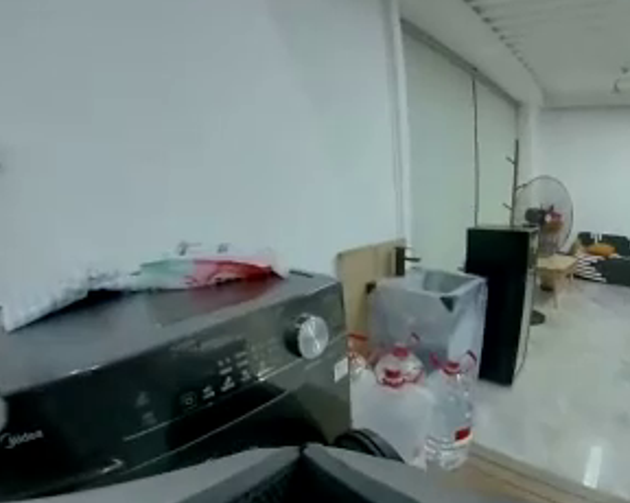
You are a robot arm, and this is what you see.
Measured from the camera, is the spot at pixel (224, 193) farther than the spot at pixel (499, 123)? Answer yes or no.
No
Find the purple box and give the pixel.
Not in frame
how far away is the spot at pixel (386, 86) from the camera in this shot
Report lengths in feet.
5.9
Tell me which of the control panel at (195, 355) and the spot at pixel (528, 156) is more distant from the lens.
spot at pixel (528, 156)
